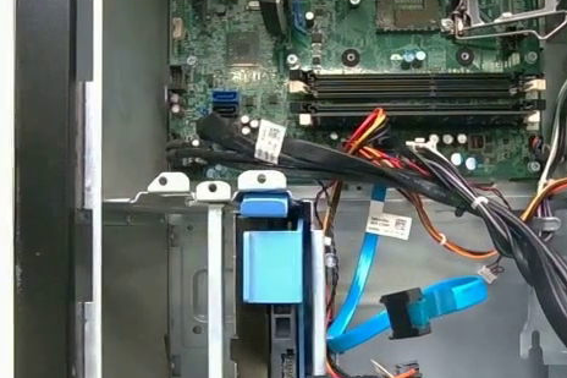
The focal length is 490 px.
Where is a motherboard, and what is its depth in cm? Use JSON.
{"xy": [313, 20], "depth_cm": 31.2}
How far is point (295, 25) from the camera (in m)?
0.314
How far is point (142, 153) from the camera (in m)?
0.266
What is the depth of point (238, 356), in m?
0.180
